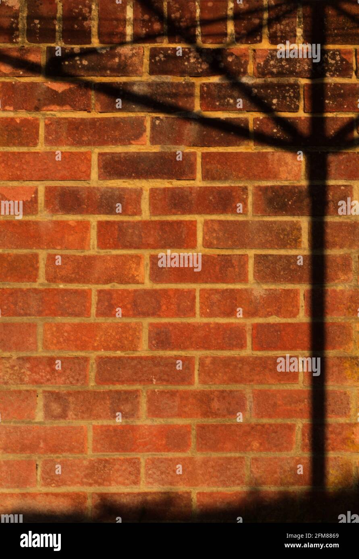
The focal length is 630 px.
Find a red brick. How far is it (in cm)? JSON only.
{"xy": [299, 200], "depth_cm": 138.2}
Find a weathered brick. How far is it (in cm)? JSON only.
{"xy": [300, 337], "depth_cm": 137.6}
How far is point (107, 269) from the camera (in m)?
1.38
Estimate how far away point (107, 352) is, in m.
1.37
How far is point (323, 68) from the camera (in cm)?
138.0
